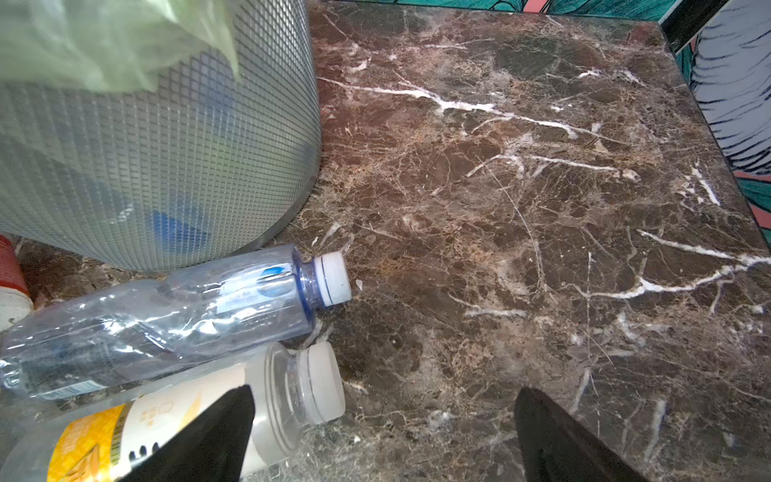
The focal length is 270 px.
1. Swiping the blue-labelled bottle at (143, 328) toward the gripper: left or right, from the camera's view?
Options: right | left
right
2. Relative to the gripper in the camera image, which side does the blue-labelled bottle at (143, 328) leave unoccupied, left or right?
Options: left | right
right
